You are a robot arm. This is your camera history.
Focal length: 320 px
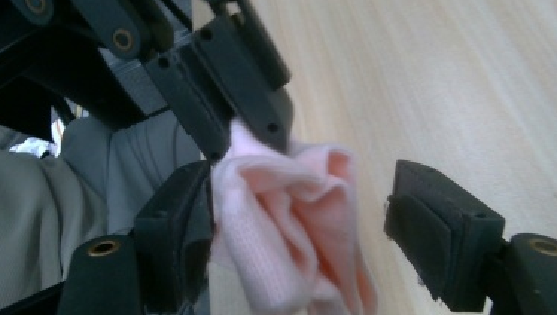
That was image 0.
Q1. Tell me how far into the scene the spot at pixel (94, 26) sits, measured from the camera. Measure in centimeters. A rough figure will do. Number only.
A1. 8

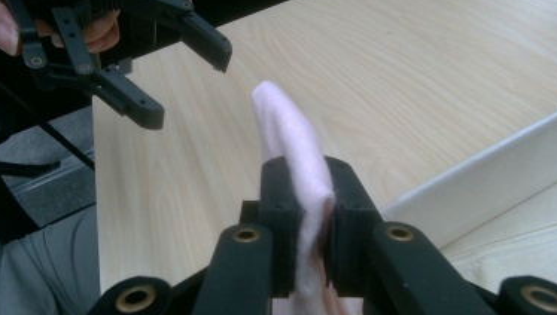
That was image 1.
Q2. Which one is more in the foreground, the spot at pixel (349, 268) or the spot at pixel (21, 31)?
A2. spot at pixel (349, 268)

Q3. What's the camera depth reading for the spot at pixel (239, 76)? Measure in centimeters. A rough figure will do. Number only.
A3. 41

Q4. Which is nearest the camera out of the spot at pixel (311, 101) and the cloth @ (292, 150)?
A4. cloth @ (292, 150)

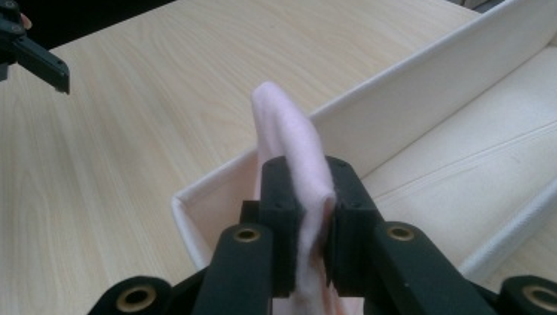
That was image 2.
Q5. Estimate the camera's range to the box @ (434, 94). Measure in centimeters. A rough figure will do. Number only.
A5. 25

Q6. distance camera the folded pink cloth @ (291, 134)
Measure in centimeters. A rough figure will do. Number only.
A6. 10

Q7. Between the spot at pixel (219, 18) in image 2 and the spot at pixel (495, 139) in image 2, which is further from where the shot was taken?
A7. spot at pixel (219, 18) in image 2

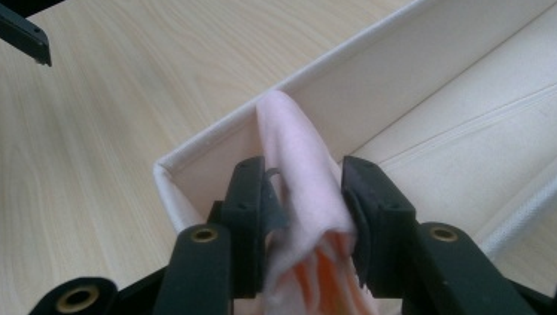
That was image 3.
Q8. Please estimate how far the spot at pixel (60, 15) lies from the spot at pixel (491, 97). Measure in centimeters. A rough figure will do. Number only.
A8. 50

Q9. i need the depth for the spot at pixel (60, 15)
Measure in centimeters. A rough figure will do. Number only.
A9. 42

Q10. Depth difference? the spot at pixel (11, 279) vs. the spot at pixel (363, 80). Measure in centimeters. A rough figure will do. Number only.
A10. 4

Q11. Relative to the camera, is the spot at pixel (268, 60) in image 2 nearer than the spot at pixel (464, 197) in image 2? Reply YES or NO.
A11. NO

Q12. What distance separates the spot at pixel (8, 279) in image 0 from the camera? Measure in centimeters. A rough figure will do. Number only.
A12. 23

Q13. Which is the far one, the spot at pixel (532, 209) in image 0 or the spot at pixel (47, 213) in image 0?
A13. spot at pixel (47, 213) in image 0

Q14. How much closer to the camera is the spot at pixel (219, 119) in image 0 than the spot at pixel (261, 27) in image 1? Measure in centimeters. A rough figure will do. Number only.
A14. 39

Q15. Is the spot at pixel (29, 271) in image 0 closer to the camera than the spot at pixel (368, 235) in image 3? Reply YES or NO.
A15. NO

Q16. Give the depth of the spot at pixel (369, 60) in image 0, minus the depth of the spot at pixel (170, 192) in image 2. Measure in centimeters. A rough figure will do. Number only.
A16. -6

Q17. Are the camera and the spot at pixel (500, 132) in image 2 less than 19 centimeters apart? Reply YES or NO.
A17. NO

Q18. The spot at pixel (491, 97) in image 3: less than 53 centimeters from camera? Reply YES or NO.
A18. YES

